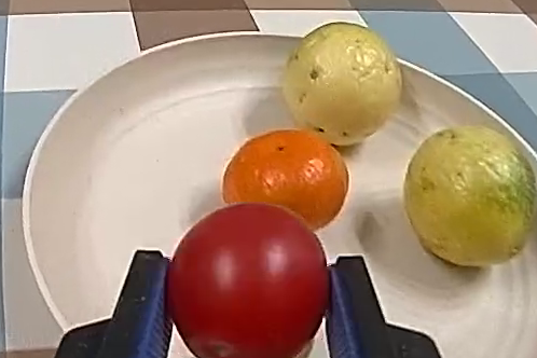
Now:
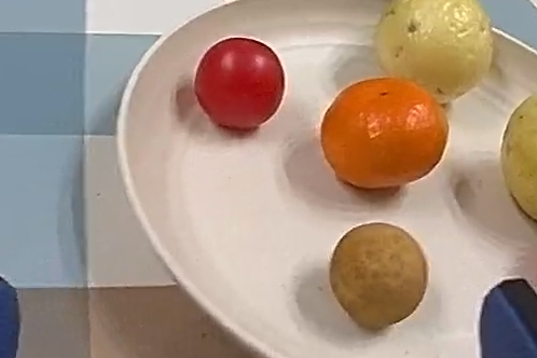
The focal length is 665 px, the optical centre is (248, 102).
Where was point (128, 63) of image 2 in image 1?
[40, 124]
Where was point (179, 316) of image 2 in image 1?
out of view
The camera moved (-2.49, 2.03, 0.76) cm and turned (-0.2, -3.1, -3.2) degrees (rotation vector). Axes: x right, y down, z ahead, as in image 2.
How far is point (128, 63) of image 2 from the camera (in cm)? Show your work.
Same point in image 1: (40, 124)
Lens distortion: too large to triangulate
Depth by eye ≈ 29.5 cm
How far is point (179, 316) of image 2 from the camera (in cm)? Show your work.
Same point in image 1: out of view, so can't triangulate
Depth by eye ≈ 19.9 cm
